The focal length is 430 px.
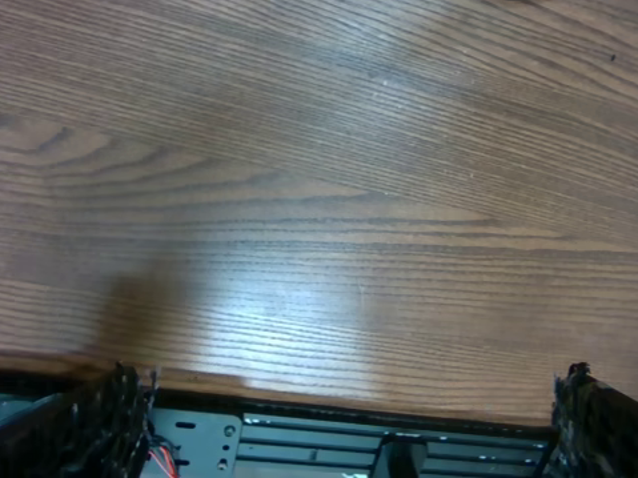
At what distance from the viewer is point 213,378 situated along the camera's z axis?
38.2cm

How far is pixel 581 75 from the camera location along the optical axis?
0.30m

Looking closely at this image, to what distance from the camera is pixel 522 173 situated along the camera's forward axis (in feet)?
1.08

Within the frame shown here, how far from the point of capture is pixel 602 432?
0.252 ft

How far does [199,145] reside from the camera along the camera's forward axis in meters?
0.31

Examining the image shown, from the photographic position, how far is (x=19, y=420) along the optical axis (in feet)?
0.24

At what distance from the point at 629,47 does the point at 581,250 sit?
0.16 metres

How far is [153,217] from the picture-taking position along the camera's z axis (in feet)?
1.08

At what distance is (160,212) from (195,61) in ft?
0.36

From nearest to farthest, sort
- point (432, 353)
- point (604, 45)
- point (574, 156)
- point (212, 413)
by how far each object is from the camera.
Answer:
point (604, 45) → point (574, 156) → point (212, 413) → point (432, 353)

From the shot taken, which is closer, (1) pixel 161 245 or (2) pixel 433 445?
(1) pixel 161 245

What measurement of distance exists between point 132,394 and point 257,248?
245mm

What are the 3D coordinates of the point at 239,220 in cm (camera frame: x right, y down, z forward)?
(-5.9, -1.4, 33.2)

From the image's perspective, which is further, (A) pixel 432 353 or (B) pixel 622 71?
(A) pixel 432 353

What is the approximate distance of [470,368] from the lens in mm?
395

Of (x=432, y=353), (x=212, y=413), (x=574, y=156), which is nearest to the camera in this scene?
(x=574, y=156)

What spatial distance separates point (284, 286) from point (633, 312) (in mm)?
329

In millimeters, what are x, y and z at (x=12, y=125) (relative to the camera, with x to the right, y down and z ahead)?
(-200, -74, 301)

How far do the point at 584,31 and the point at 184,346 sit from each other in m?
0.39

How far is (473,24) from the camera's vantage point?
0.29 meters

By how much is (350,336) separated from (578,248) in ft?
0.70

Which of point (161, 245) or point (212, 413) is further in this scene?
point (212, 413)

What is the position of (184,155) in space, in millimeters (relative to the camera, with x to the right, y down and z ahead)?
(-94, -59, 313)
